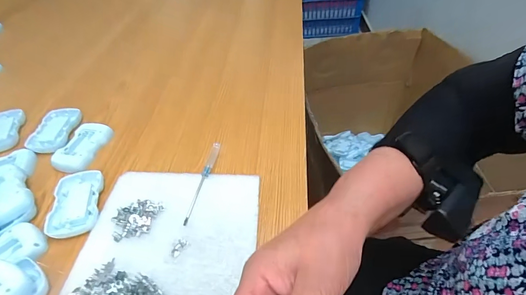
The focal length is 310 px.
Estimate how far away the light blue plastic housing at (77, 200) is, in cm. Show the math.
Edge pixels: (85, 170), (66, 238)
True span: about 8.6 cm
Apparent span = sqrt((85 - 66)^2 + (238 - 170)^2) = 71 px
Distance from the camera = focal length * true span / apparent span = 310 * 8.6 / 71 = 37.5 cm
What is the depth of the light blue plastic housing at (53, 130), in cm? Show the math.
Edge pixels: (72, 108), (37, 152)
True span: about 8.9 cm
Apparent span = sqrt((72 - 37)^2 + (152 - 108)^2) = 56 px
Distance from the camera = focal length * true span / apparent span = 310 * 8.9 / 56 = 49.3 cm
